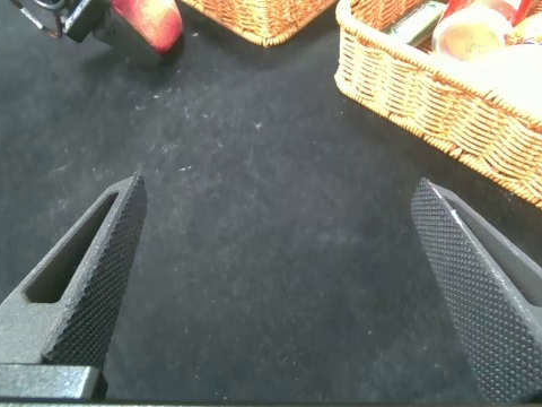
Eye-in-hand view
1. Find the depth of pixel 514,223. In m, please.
0.249 meters
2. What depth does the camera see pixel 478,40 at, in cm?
27.8 centimeters
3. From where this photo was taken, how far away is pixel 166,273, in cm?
26.4 centimeters
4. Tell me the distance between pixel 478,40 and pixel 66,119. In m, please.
0.374 meters
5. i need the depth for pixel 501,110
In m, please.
0.224 meters
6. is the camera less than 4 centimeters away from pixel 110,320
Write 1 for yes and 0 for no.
0
